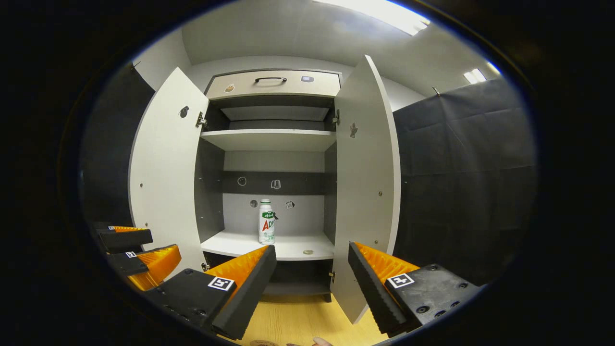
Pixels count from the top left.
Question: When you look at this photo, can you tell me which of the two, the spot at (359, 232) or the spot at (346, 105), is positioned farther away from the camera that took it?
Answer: the spot at (346, 105)

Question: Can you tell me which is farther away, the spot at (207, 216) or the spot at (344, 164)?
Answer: the spot at (207, 216)

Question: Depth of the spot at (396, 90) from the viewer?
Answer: approximately 71.9 inches

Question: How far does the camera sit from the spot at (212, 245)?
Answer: approximately 16.4 inches

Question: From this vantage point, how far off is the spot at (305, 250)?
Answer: approximately 19.3 inches

